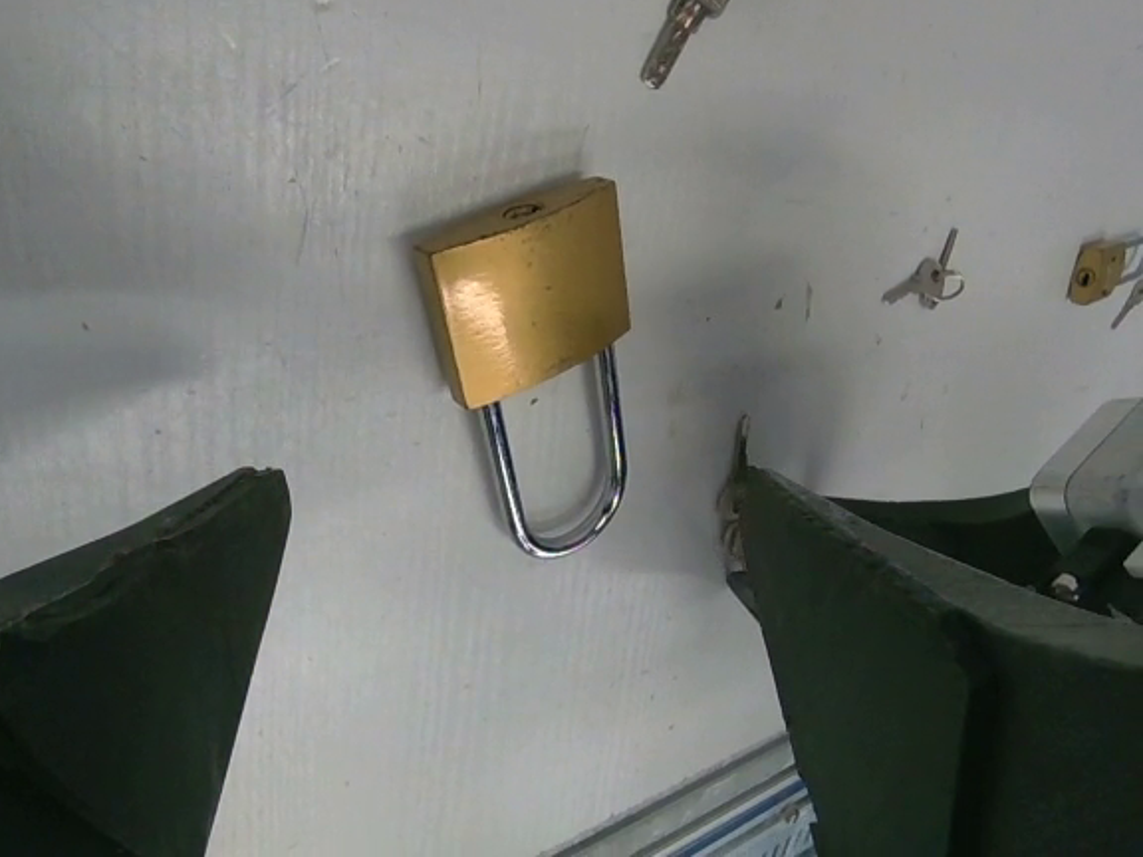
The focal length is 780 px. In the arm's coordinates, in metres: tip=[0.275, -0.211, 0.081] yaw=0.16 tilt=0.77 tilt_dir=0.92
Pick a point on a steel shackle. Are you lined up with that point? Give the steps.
Steel shackle: at (564, 471)
Spot straight below the gripper: (368, 382)
Offset right in the image ≈ 0.065 m
Offset up in the image ≈ -0.045 m
Image right, in the arm's axes = (cos(yaw), sin(yaw)) = (cos(0.16), sin(0.16)) = (0.987, 0.159)
Image up, in the arm's axes = (-sin(yaw), cos(yaw)) = (-0.159, 0.987)
Move = offset right × image right + offset up × image up = 0.065 × (0.987, 0.159) + (-0.045) × (-0.159, 0.987) = (0.071, -0.034) m
Goal = tip + move = (0.275, -0.211) + (0.071, -0.034) = (0.346, -0.245) m
Length of the move = √(0.071² + (-0.034)²) = 0.079 m
Lined up (within 0.02 m)? 0.079 ≥ 0.02, so no
